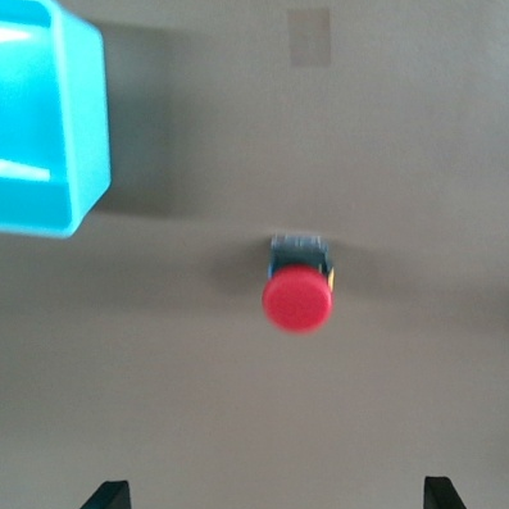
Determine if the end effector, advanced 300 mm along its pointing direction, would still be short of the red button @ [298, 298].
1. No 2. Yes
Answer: 1. No
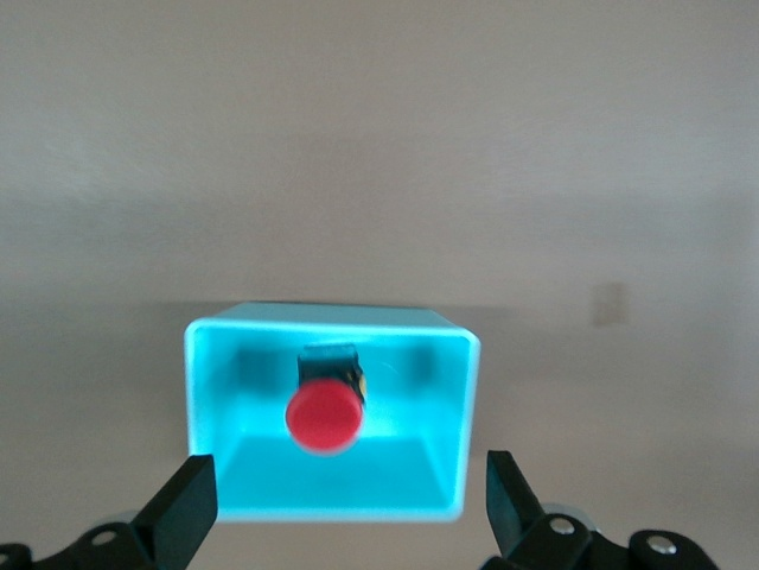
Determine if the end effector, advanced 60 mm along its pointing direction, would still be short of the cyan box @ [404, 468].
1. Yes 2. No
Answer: 1. Yes
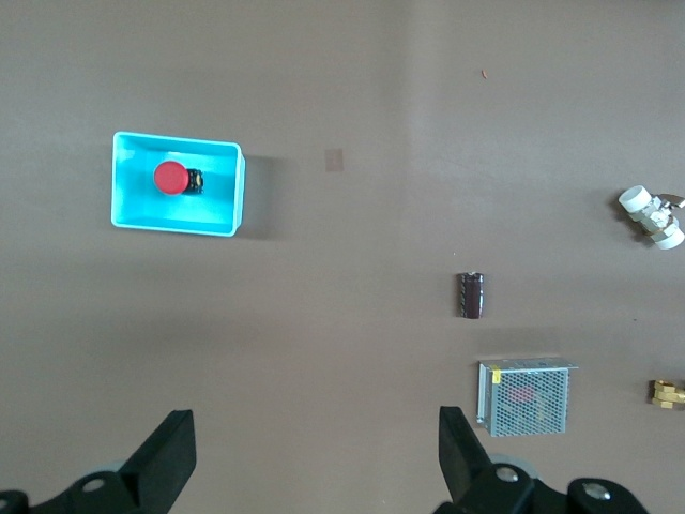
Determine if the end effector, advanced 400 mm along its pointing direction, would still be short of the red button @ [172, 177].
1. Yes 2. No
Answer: 2. No
